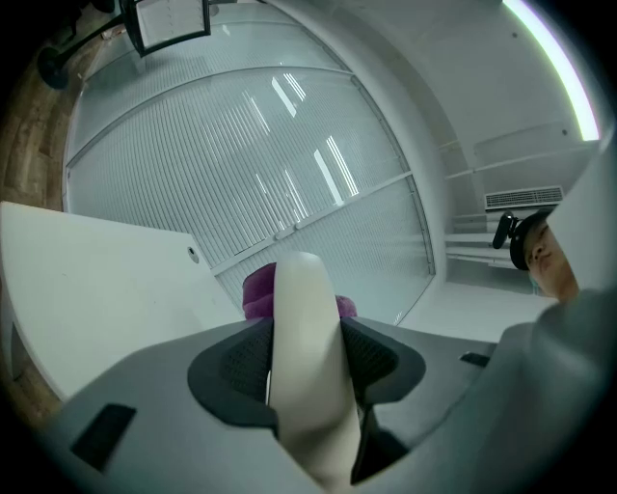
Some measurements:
Prompt: How far off is point (308, 189) from whoever took this picture? Round it. Don't use digits.
Response: Seventy-two centimetres.

Prompt: i need the depth for point (194, 240)
Round it. Don't use digits.
Response: Fifty-three centimetres.

Prompt: Camera-to-point (267, 166) range? Round it. Don't use digits.
Response: Sixty-four centimetres.

Prompt: Give me the range from the camera to point (227, 233). Round it. Don't use digits.
Response: Fifty-eight centimetres.

Prompt: what is distance of point (316, 227) to the camera
Round it. Don't use digits.
Response: Seventy-five centimetres.

Prompt: Say how far point (227, 233) is from point (267, 166). Round it. Don't use digits.
Response: Thirty-seven centimetres.

Prompt: Please compare point (398, 223) and point (258, 185) and say which is nearer to the camera.
Response: Point (258, 185).

